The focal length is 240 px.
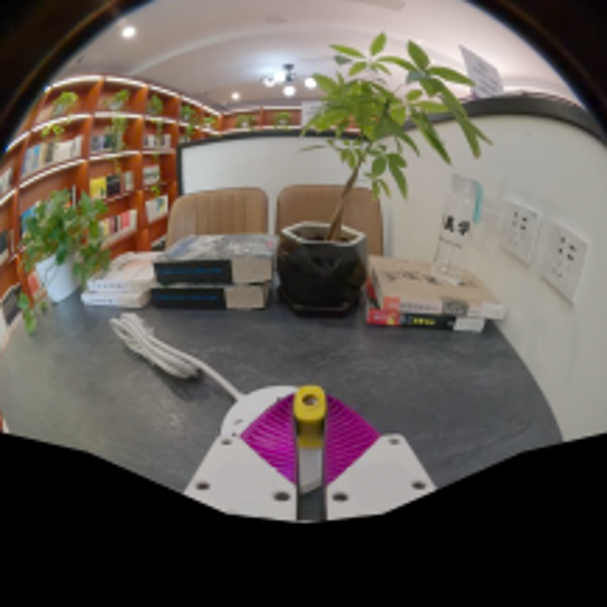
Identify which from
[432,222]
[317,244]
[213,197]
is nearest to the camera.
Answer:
[317,244]

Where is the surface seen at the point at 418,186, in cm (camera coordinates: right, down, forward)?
(37.3, -38.2, 66.7)

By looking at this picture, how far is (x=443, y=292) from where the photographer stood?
34.2cm

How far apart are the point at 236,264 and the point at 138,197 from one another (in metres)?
2.52

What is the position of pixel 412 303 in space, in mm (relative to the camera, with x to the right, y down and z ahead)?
(153, 0, 320)

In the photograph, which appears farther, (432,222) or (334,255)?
(432,222)

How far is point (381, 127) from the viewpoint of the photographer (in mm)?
245

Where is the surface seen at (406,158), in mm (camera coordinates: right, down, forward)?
(375, -528, 715)

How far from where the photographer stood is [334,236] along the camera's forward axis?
0.35m

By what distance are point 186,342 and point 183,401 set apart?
10.3cm

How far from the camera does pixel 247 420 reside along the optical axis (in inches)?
7.21

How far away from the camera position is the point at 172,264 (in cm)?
34.5

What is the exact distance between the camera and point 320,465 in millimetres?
150

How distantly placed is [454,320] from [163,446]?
413 millimetres

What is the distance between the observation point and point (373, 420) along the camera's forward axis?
0.22 m

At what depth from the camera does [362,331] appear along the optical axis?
13.34 inches

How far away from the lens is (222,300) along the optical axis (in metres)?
0.37

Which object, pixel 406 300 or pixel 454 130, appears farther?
pixel 454 130

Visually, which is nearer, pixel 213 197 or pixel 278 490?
pixel 278 490

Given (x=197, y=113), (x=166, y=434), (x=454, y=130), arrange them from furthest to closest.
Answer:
(x=197, y=113) > (x=454, y=130) > (x=166, y=434)

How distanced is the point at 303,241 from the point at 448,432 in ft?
0.94

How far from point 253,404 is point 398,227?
0.87 m

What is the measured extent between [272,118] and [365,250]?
15.398 feet
